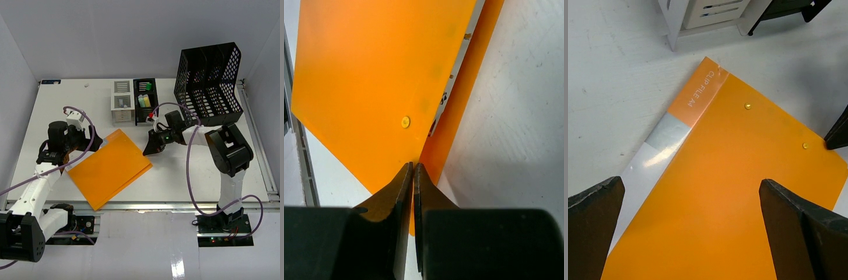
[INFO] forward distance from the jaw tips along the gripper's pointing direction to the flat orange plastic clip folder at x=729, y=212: 4.8 centimeters.
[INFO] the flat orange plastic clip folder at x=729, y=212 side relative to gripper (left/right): Right.
